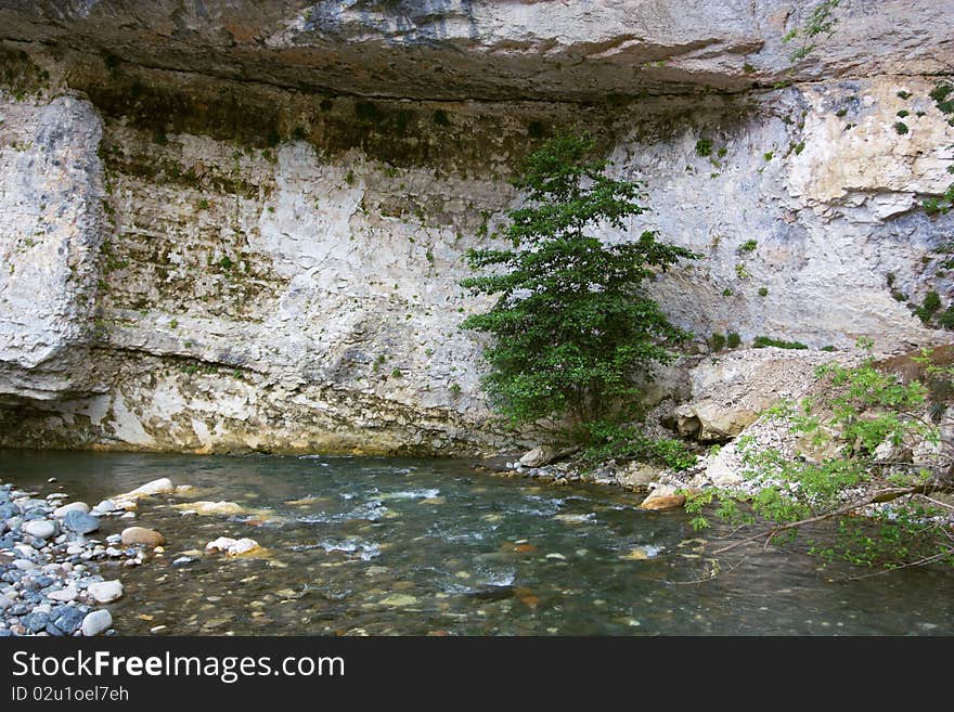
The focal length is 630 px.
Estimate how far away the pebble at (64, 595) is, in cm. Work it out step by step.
Opposite edges: (47, 597), (78, 592)
Physical size ≈ 24.0 cm
Size in the image = √((78 - 47)² + (597 - 592)²) = 31 px
Depth = focal length × physical size / size in the image = 630 × 24.0 / 31 = 487.7 cm
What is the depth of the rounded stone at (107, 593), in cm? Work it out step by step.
Opposite edges: (86, 593), (123, 590)
Physical size ≈ 28.8 cm
Size in the image = √((123 - 86)² + (593 - 590)²) = 37 px
Depth = focal length × physical size / size in the image = 630 × 28.8 / 37 = 490.4 cm
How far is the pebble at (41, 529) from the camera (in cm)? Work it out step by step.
Opposite edges: (21, 529), (57, 529)
Physical size ≈ 35.4 cm
Size in the image = 57 - 21 = 36 px
Depth = focal length × physical size / size in the image = 630 × 35.4 / 36 = 619.5 cm
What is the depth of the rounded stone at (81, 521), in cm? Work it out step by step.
Opposite edges: (61, 520), (100, 525)
Physical size ≈ 40.4 cm
Size in the image = √((100 - 61)² + (525 - 520)²) = 39 px
Depth = focal length × physical size / size in the image = 630 × 40.4 / 39 = 652.6 cm
